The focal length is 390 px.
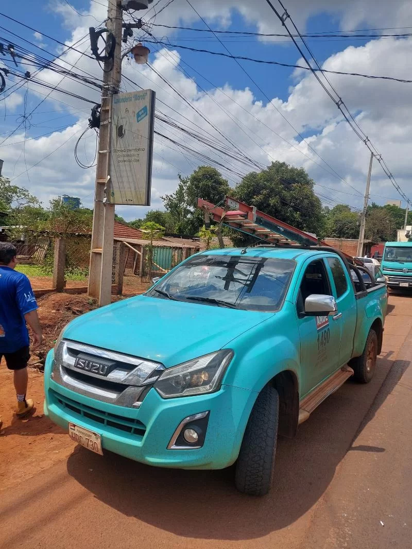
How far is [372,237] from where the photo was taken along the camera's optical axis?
47.1 m

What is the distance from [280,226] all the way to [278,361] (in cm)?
693

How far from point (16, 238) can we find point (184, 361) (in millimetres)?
12801

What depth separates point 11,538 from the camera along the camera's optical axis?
2.35 metres

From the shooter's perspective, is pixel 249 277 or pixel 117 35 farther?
pixel 117 35

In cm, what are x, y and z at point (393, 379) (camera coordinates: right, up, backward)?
(273, -154, -569)

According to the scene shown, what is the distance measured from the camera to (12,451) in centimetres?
339

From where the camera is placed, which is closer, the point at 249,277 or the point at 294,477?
the point at 294,477

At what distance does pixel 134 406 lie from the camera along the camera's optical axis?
7.97ft

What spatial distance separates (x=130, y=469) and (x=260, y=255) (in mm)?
2352

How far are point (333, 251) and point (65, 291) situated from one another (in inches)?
244

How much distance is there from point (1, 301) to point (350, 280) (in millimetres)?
3896

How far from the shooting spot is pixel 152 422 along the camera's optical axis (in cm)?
238

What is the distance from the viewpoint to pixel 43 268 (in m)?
11.6

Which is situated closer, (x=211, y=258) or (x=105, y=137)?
(x=211, y=258)

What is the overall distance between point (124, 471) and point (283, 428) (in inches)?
51.6

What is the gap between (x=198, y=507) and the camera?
105 inches

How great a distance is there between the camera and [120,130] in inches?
329

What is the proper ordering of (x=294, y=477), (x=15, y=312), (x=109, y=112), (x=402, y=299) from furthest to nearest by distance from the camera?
1. (x=402, y=299)
2. (x=109, y=112)
3. (x=15, y=312)
4. (x=294, y=477)

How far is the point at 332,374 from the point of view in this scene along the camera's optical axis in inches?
165

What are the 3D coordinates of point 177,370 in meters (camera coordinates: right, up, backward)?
(-0.18, -0.61, -2.46)

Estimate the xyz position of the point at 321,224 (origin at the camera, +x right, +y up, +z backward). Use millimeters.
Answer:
(7445, 3233, -25078)

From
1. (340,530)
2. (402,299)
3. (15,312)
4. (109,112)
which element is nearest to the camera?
(340,530)
